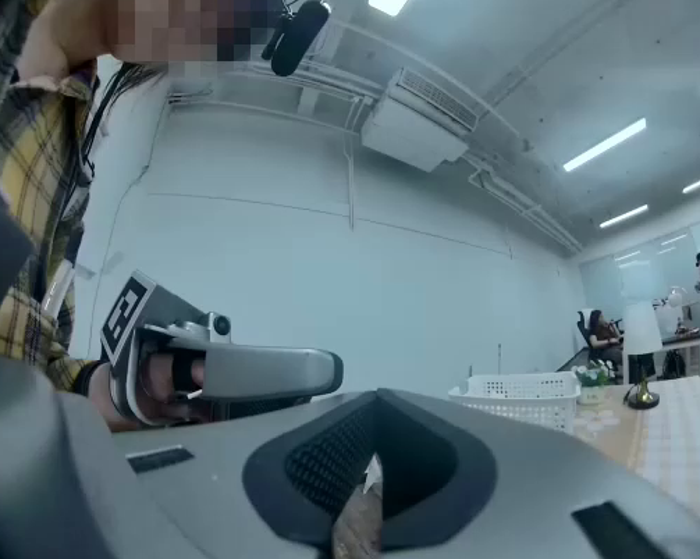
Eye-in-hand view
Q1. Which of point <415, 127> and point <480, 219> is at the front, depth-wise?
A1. point <415, 127>

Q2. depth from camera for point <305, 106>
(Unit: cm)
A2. around 163 cm

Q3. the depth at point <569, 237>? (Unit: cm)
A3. around 298 cm

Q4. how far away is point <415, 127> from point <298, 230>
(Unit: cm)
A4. around 134 cm

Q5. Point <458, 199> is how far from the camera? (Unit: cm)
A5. around 236 cm

